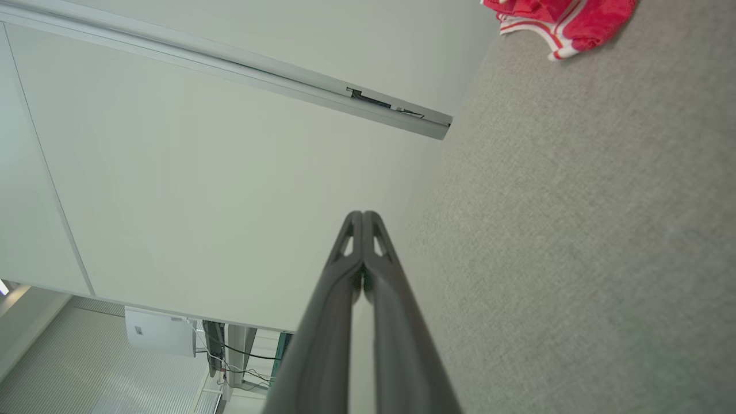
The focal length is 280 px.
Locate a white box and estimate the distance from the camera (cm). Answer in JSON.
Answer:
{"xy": [157, 332], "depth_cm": 130.9}

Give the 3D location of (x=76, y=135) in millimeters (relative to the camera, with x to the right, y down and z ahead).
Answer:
(-766, -180, 707)

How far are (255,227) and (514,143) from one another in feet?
2.667

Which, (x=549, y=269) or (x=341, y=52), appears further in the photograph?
(x=341, y=52)

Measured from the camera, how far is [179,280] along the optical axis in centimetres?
102.6

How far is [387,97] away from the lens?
65.0 cm

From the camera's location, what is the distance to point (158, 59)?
605 mm

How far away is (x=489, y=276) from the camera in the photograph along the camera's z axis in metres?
0.217

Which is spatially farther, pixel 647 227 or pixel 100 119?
pixel 100 119

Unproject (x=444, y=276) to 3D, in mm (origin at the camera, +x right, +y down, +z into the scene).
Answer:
(77, 73, 282)

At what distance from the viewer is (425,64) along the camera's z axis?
0.606 m

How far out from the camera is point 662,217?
0.119 meters

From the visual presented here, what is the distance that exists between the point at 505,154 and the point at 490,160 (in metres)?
0.021

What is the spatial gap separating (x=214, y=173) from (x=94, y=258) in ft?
2.146

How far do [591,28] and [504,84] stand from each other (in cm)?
10.8

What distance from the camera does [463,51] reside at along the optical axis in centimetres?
59.2

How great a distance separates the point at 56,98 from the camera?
0.650 m

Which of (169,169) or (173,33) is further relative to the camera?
(169,169)
